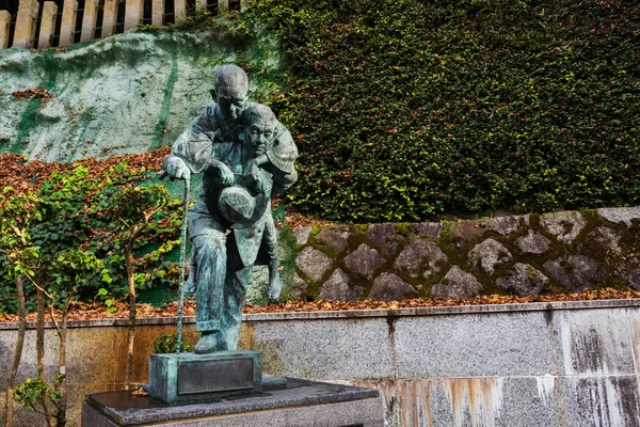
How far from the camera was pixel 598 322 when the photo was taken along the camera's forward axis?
4.36 meters

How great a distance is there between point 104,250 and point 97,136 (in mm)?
4218

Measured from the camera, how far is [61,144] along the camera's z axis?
9.52 metres

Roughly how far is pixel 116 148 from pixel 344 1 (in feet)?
19.2

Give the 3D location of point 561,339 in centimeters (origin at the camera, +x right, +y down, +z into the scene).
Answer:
(253, 132, 443)

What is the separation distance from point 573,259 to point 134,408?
18.9 ft

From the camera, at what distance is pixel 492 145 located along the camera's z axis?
23.4 ft

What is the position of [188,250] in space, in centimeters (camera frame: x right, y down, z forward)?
(-209, 58, 671)

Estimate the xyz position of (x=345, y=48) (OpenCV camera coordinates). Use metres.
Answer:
(0.51, -3.33, 8.57)

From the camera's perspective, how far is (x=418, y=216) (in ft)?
23.1

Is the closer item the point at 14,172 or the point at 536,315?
the point at 536,315

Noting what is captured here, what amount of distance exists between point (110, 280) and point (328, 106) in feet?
15.6

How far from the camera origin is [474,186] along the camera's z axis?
6.99 m

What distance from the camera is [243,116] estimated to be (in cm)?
314

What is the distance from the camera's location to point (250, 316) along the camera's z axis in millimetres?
4801

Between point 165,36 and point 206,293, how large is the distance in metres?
9.36

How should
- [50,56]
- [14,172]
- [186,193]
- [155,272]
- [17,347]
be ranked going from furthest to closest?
[50,56], [14,172], [155,272], [17,347], [186,193]

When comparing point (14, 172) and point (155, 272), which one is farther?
point (14, 172)

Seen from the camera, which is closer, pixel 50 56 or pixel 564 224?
pixel 564 224

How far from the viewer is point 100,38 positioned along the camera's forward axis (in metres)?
10.5

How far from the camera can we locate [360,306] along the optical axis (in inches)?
222

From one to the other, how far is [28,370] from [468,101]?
747 cm

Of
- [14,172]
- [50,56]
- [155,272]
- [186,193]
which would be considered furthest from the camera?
[50,56]
